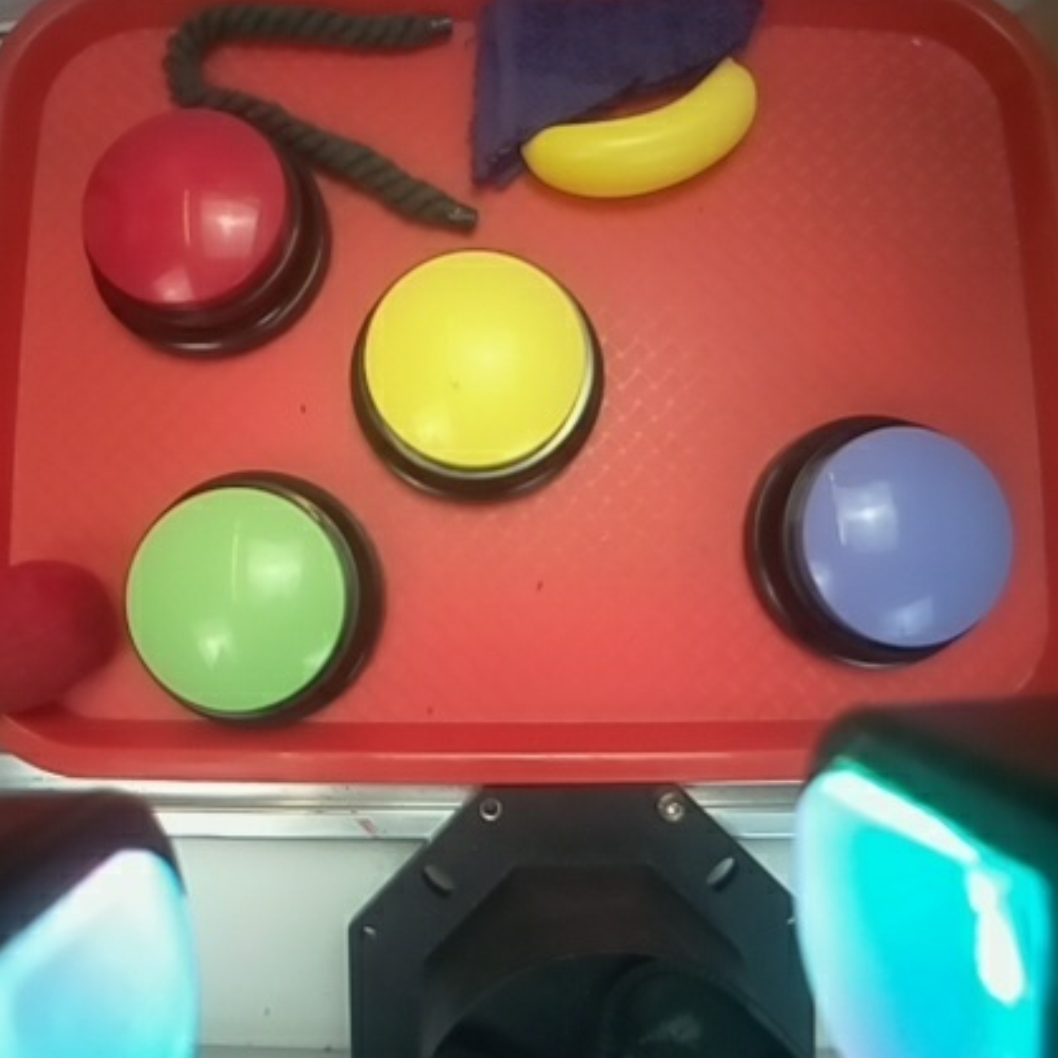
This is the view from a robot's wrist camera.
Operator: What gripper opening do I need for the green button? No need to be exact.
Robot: Maybe 7 centimeters.
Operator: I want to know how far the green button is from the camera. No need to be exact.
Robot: Looks like 25 centimeters.
